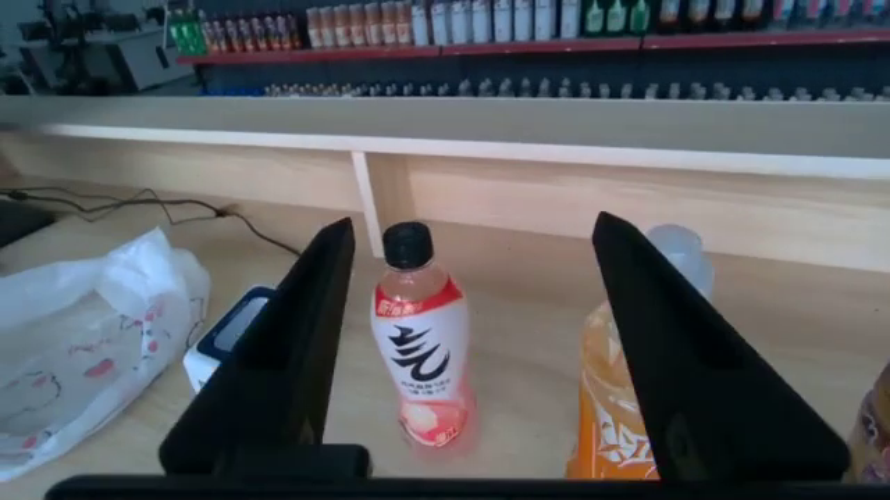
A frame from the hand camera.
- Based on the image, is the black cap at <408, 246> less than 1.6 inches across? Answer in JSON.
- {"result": true}
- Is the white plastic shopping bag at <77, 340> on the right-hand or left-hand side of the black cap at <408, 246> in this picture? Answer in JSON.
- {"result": "left"}
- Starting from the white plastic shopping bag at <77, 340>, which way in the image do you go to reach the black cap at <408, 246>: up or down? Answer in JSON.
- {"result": "up"}
